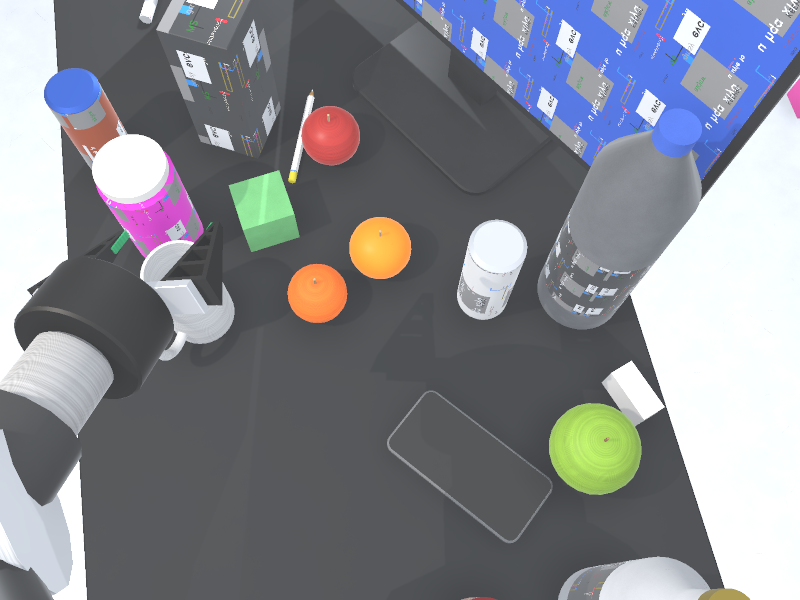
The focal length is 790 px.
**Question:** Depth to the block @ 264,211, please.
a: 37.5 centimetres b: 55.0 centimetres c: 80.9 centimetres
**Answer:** c

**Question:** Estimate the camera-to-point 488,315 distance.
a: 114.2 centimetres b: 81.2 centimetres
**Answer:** b

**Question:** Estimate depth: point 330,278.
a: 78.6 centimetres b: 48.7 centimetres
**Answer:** a

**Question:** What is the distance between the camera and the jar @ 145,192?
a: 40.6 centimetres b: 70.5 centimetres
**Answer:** b

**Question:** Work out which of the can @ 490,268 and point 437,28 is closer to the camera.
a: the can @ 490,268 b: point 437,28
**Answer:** a

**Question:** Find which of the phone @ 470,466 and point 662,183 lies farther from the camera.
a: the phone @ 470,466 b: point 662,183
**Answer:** a

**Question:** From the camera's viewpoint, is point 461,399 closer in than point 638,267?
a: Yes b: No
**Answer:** b

